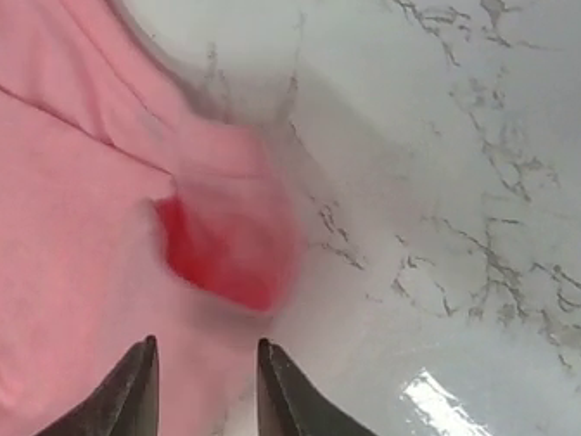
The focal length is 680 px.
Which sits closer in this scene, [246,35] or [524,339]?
[524,339]

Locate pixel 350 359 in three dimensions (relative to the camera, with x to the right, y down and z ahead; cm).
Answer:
(1.9, 4.5, 21.5)

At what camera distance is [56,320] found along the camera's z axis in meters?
0.280

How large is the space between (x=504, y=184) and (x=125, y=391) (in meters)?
0.125

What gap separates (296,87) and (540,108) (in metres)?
0.073

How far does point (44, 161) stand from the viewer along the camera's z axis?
0.279 m

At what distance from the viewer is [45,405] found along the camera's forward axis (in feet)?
0.931

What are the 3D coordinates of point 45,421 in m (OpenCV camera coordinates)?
(-0.109, 0.090, 0.285)

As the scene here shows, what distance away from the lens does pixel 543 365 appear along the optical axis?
18.9 cm

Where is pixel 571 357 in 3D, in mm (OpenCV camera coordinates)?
(74, 37, 185)

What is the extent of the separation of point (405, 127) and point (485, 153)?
24 mm

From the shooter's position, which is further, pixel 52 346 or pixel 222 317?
pixel 52 346

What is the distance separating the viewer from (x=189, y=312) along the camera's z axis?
22.4 centimetres

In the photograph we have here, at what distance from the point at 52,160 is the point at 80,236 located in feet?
0.114

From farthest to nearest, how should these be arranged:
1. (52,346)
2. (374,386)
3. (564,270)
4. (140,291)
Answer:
(52,346)
(140,291)
(374,386)
(564,270)

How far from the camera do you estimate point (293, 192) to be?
0.223 meters

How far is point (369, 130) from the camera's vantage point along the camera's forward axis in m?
0.210

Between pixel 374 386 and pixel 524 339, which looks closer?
pixel 524 339

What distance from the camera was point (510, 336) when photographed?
19.2 cm

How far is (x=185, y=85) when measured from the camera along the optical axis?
242mm

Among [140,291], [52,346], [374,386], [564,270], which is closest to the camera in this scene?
[564,270]

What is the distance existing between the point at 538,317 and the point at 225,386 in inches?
4.09

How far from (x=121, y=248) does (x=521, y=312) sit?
14.3 cm
